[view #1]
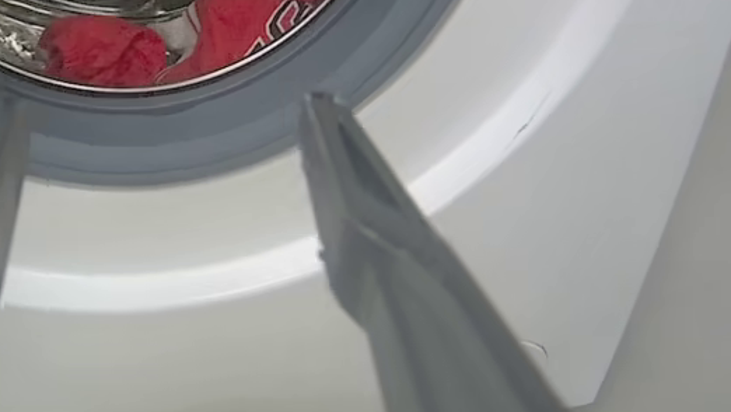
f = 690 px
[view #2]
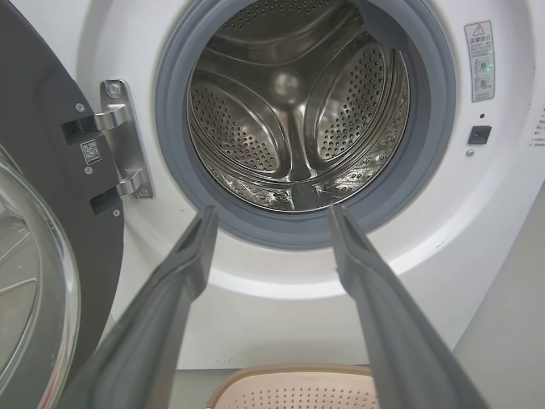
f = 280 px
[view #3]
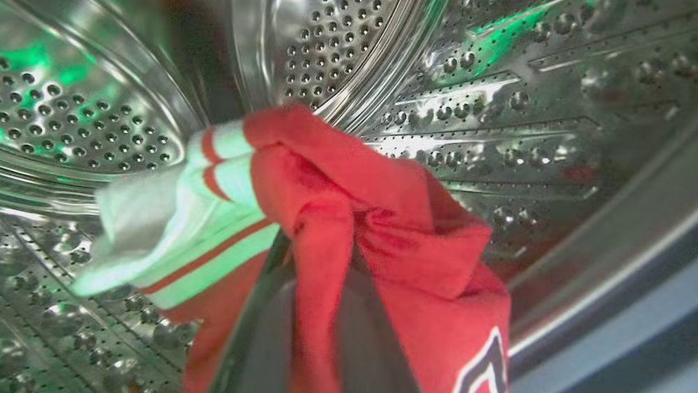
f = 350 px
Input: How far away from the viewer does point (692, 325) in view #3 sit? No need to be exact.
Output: Approximately 131 mm
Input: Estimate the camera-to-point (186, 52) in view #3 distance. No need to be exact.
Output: Approximately 317 mm
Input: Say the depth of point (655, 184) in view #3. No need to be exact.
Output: Approximately 163 mm
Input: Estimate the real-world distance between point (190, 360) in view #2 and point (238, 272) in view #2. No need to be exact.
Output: Approximately 237 mm
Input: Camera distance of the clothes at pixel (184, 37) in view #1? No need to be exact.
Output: Approximately 558 mm
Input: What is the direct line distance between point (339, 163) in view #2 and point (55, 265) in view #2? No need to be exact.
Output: Approximately 666 mm
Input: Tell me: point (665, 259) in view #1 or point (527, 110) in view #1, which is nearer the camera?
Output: Point (527, 110) in view #1
